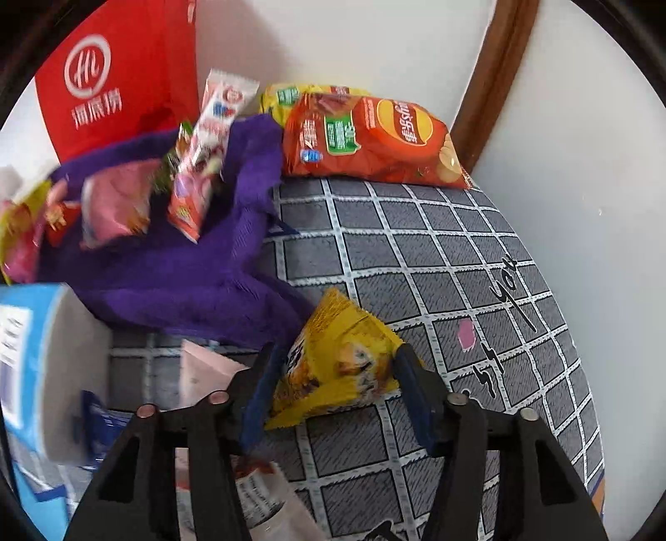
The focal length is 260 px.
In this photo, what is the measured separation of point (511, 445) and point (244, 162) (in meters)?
0.22

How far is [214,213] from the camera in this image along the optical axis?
17.2 centimetres

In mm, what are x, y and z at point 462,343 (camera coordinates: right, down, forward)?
(80, 39, 148)

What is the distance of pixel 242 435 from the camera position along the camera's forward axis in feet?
0.20

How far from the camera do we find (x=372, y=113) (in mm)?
207

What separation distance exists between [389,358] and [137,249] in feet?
0.61

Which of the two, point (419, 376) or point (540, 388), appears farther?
point (540, 388)

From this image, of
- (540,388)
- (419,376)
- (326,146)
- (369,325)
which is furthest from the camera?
(326,146)

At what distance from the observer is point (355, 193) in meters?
0.21

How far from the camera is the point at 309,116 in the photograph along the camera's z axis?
198mm

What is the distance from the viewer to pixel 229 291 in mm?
107

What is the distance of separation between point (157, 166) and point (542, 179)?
0.49 m

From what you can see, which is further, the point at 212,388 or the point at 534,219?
the point at 534,219

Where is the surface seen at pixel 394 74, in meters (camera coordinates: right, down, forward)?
(0.092, -0.340, 0.307)

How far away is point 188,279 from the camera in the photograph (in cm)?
14.1

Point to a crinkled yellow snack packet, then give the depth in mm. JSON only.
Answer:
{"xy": [337, 358], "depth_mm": 96}

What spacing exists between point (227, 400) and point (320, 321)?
0.175 ft

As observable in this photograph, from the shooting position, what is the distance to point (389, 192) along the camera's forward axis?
0.22 meters
